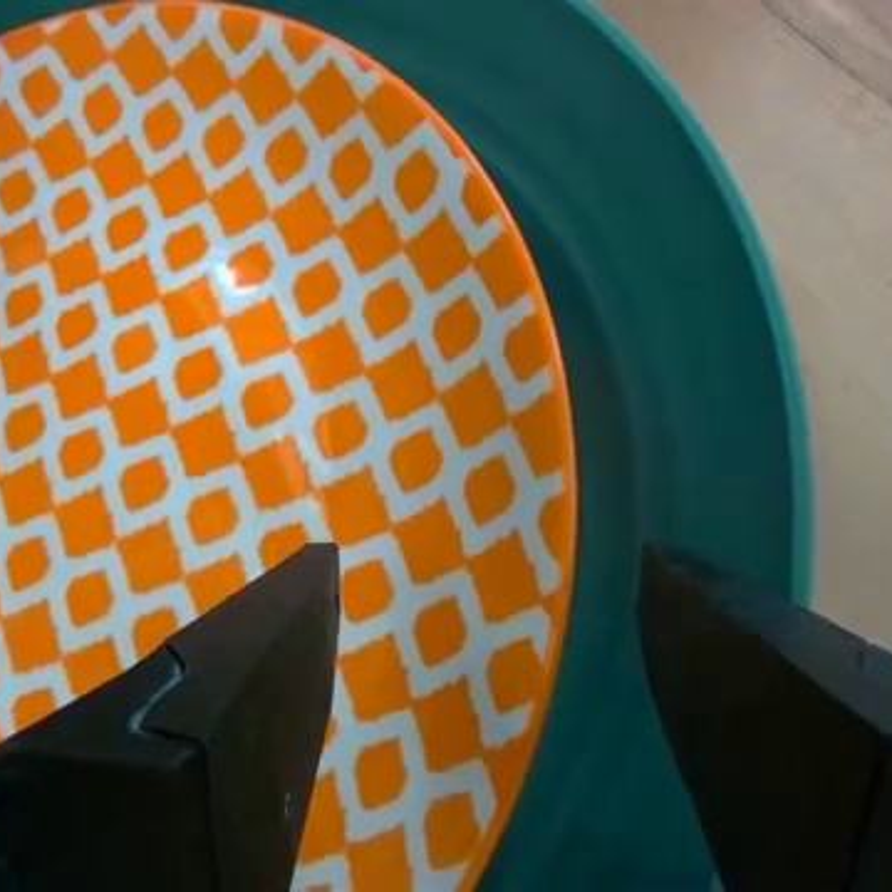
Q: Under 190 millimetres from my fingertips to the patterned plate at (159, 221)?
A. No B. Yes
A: B
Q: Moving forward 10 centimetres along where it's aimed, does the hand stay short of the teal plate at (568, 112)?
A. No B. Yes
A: A
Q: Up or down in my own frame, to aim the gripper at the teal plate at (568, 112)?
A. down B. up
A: B
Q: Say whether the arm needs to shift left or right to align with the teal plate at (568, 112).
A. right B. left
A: A
